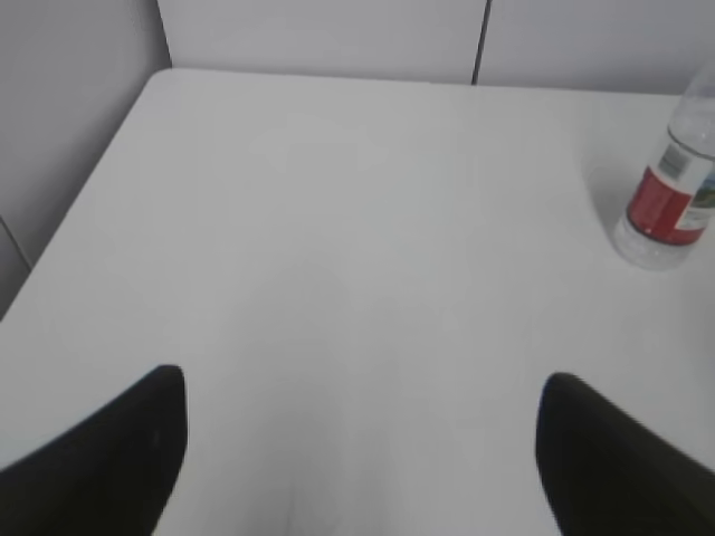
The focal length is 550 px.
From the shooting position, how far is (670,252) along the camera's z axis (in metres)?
0.441

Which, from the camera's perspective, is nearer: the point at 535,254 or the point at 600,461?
the point at 600,461

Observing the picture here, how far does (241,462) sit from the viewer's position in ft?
1.081

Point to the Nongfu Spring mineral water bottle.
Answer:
(668, 194)

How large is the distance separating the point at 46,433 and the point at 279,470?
14.6 cm

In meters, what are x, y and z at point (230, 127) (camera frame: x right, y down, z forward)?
(-0.145, -0.139, 0.610)

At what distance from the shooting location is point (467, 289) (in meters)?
0.440

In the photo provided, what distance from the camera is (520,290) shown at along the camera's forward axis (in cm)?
44.1

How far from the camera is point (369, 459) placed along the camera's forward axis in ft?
1.094

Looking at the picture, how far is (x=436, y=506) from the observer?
1.032ft

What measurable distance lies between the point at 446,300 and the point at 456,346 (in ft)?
0.146

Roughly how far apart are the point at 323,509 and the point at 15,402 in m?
0.209

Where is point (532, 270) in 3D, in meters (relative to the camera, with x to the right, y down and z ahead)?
(0.143, 0.015, 0.459)

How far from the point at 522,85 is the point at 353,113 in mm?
215

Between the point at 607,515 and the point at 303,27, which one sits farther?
the point at 303,27

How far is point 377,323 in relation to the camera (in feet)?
1.348

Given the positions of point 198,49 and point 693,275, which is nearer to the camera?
point 693,275

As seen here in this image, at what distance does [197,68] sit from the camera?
730mm
